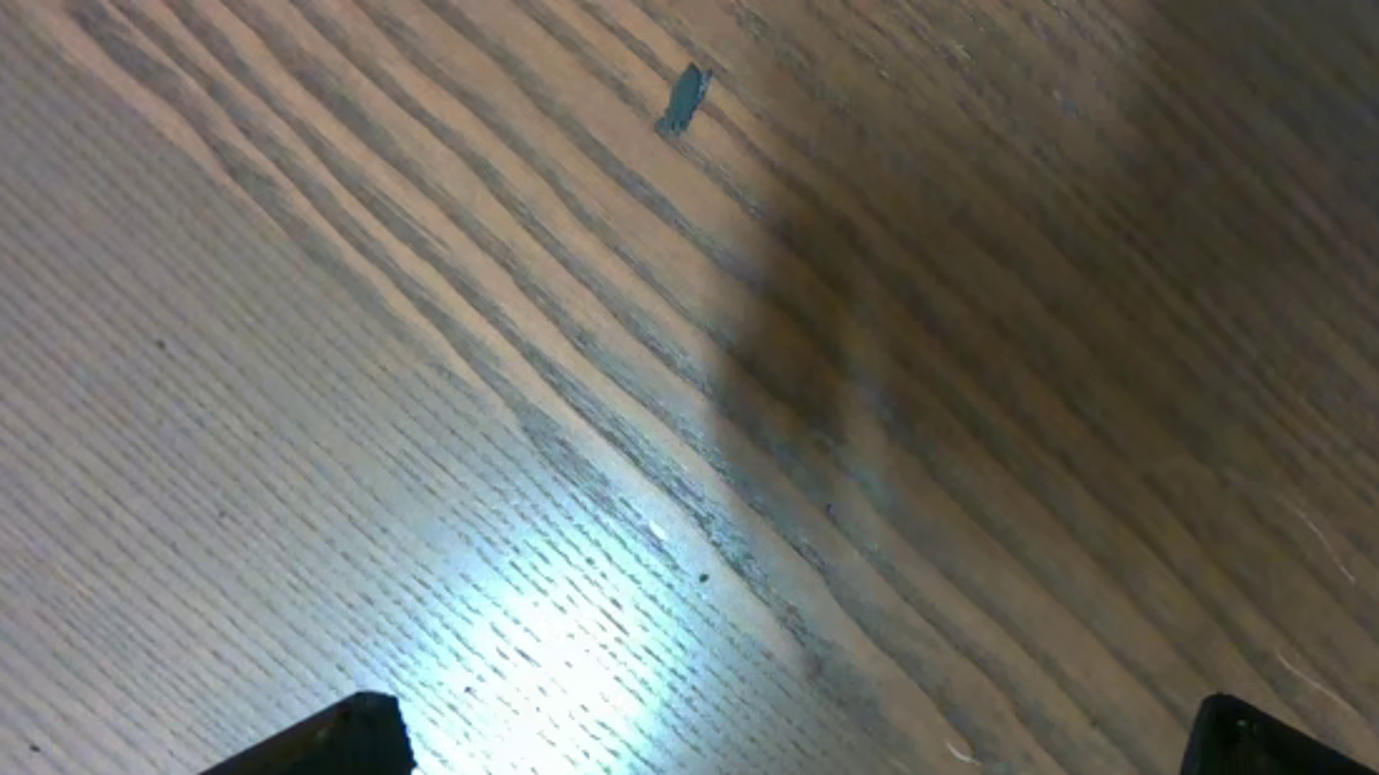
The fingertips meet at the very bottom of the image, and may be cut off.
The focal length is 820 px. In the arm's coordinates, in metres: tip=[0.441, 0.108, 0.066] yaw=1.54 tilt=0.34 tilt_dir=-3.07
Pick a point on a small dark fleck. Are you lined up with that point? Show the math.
Small dark fleck: at (688, 91)
Spot straight below the gripper: (789, 565)
Error right in the image ≈ -0.021 m
Error up in the image ≈ 0.097 m
Image right, in the arm's axes = (cos(yaw), sin(yaw)) = (cos(1.54), sin(1.54)) = (0.031, 1.000)
Image up, in the arm's axes = (-sin(yaw), cos(yaw)) = (-1.000, 0.031)
Move = error right × image right + error up × image up = -0.021 × (0.031, 1.000) + 0.097 × (-1.000, 0.031) = (-0.098, -0.018) m
New position = tip + move = (0.441, 0.108) + (-0.098, -0.018) = (0.343, 0.090) m
Length of the move = √((-0.098)² + (-0.018)²) = 0.100 m
Lined up (within 0.02 m)? 0.100 ≥ 0.02, so no
